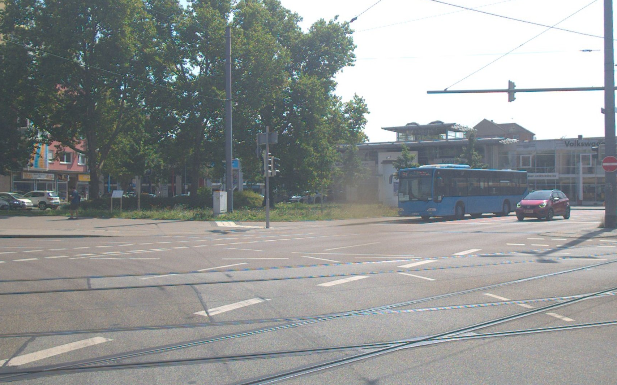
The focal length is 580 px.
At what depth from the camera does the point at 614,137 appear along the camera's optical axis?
68.7m

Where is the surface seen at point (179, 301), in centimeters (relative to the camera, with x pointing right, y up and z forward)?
(-179, -144, 805)

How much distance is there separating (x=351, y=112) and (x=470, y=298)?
46.0 m

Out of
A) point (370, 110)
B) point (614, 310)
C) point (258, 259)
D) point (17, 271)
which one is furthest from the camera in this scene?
point (370, 110)

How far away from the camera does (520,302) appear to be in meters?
8.15

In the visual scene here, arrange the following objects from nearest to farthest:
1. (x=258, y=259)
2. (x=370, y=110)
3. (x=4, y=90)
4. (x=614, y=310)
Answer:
(x=614, y=310) → (x=258, y=259) → (x=4, y=90) → (x=370, y=110)

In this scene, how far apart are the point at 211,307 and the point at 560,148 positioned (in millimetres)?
70528

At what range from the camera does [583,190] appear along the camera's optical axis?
66.7 metres

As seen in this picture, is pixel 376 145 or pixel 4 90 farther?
pixel 376 145

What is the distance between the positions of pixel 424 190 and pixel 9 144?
83.5ft

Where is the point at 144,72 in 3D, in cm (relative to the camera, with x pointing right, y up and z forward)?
(-1102, 769, 3898)

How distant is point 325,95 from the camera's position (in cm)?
5610

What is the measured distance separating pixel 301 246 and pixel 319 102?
33.6 meters

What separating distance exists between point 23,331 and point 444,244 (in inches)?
478

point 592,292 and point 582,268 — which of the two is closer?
point 592,292

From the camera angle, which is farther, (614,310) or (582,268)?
(582,268)

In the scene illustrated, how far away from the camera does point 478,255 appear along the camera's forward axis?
1397 cm

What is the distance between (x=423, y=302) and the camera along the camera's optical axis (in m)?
8.20

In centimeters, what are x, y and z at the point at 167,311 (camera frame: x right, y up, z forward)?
(-180, -145, 747)

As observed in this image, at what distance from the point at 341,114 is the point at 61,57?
77.2 feet

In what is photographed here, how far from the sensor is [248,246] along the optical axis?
623 inches

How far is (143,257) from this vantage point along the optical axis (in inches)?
529

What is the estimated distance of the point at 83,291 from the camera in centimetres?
919
